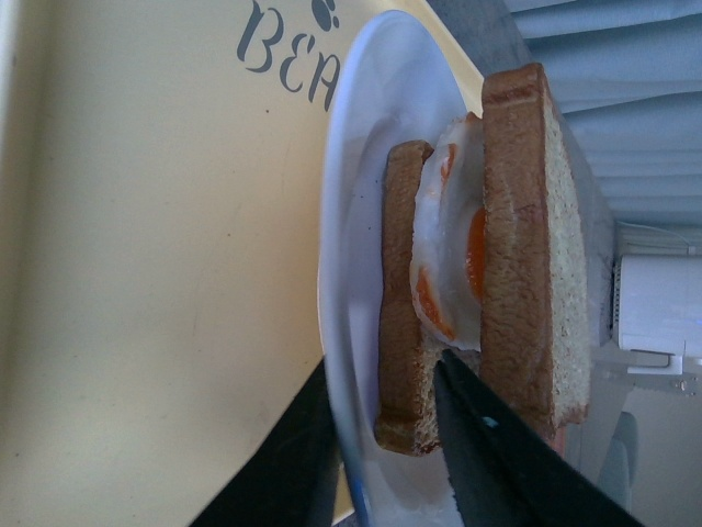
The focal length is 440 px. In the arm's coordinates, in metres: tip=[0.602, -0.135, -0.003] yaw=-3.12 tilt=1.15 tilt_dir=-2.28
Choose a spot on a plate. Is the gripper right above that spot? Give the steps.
Plate: pixel (398, 93)
Where the gripper would land: (233, 359)
Offset right in the image ≈ 0.029 m
Offset up in the image ≈ 0.092 m
Image right, in the arm's axes = (cos(yaw), sin(yaw)) = (cos(-3.12), sin(-3.12)) = (-1.000, -0.022)
Image up, in the arm's axes = (-sin(yaw), cos(yaw)) = (0.022, -1.000)
Move = offset right × image right + offset up × image up = 0.029 × (-1.000, -0.022) + 0.092 × (0.022, -1.000) = (-0.027, -0.093) m
Target = tip + move = (0.602, -0.135) + (-0.027, -0.093) = (0.575, -0.228) m
Distance to move = √((-0.027)² + (-0.093)²) = 0.097 m
Lined up (within 0.02 m)? 0.097 ≥ 0.02, so no
